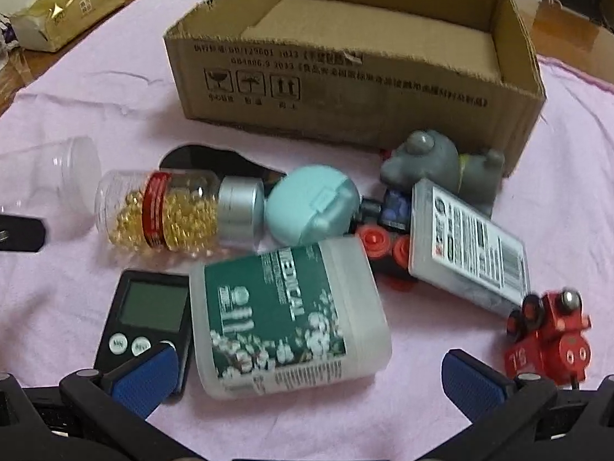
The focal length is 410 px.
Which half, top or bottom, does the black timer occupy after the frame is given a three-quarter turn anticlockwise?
Top.
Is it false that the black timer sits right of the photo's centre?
Yes.
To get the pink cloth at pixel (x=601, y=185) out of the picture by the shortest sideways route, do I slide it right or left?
Right.
